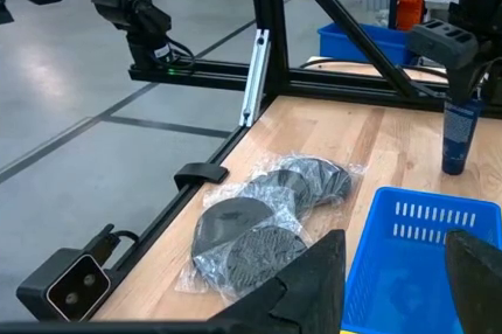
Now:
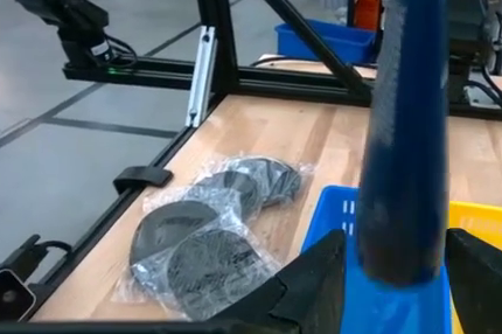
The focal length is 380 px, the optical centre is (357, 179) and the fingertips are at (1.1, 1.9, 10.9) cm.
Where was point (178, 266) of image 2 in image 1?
[236, 260]
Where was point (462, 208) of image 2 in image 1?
out of view
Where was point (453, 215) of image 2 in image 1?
out of view
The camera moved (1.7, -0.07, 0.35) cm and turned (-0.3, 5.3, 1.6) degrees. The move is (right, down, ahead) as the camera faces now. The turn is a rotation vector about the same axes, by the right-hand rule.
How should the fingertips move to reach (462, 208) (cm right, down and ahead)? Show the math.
In image 1: out of view, so can't triangulate
Estimated depth ~ 34.3 cm
Right of the camera = (x - centre x) * depth / focal length = (462 - 357) * 34.3 / 380 = 9.5 cm
Down from the camera = (y - centre y) * depth / focal length = (208 - 179) * 34.3 / 380 = 2.6 cm
From the fingertips = (right, down, depth) - fingertips = (9.5, 2.6, 34.3) - (1.1, 1.9, 10.9) = (8.4, 0.7, 23.4) cm
Between the fingers? no
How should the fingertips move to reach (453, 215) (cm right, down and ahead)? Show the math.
In image 1: out of view, so can't triangulate
Estimated depth ~ 34.7 cm
Right of the camera = (x - centre x) * depth / focal length = (453 - 357) * 34.7 / 380 = 8.8 cm
Down from the camera = (y - centre y) * depth / focal length = (215 - 179) * 34.7 / 380 = 3.3 cm
From the fingertips = (right, down, depth) - fingertips = (8.8, 3.3, 34.7) - (1.1, 1.9, 10.9) = (7.7, 1.4, 23.8) cm
Between the fingers? no
